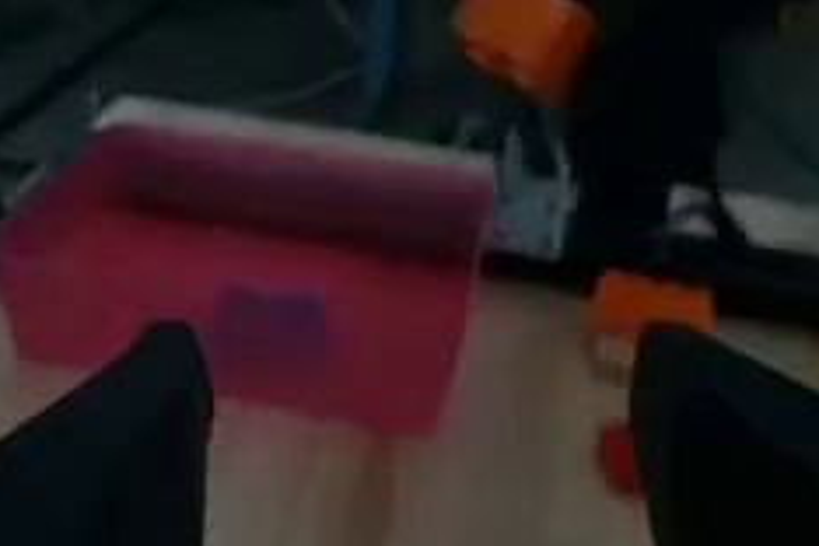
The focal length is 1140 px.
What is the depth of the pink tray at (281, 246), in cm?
66.2
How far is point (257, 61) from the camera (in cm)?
343.7
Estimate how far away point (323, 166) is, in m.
0.717
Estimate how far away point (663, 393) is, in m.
0.099
